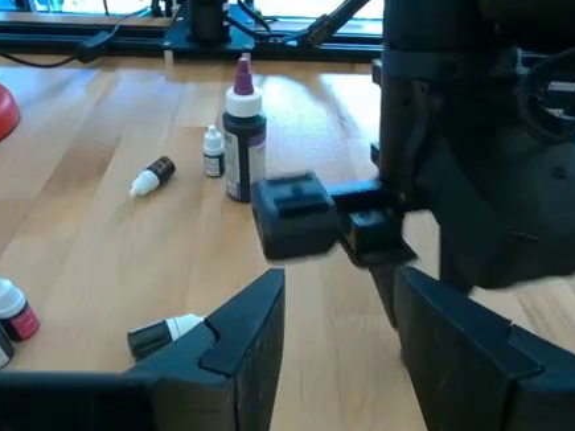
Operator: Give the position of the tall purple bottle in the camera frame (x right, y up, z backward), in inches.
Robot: -1.3, 2.7, -12.7
